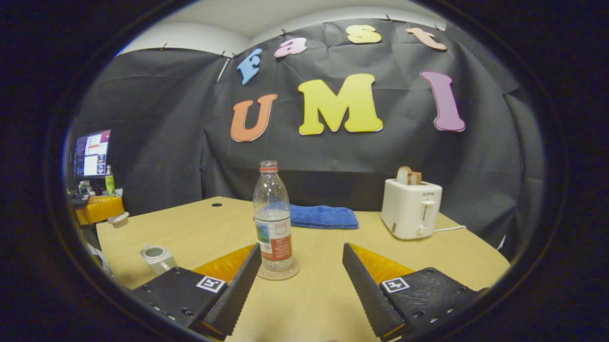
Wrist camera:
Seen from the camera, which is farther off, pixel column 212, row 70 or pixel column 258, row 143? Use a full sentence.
Between pixel column 212, row 70 and pixel column 258, row 143, the more distant from the lens is pixel column 212, row 70.

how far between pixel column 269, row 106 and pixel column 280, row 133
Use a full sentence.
The actual distance between pixel column 269, row 106 and pixel column 280, row 133 is close to 20.1 centimeters.

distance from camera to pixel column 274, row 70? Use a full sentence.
The z-distance from the camera to pixel column 274, row 70 is 76.6 centimeters.

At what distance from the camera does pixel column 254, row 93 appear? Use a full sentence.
Pixel column 254, row 93 lies at roughly 81.4 centimeters from the camera.

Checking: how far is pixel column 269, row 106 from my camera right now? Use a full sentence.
The scene depth at pixel column 269, row 106 is 75.0 centimeters.

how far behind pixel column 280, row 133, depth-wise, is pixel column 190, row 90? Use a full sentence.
How much farther pixel column 190, row 90 is than pixel column 280, row 133 from the camera: 11.5 centimeters.

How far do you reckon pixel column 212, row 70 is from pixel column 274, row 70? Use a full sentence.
The actual distance between pixel column 212, row 70 and pixel column 274, row 70 is close to 72.5 centimeters.

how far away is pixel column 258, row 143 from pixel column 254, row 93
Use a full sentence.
Going straight from pixel column 254, row 93 to pixel column 258, row 143 covers 37.8 centimeters.

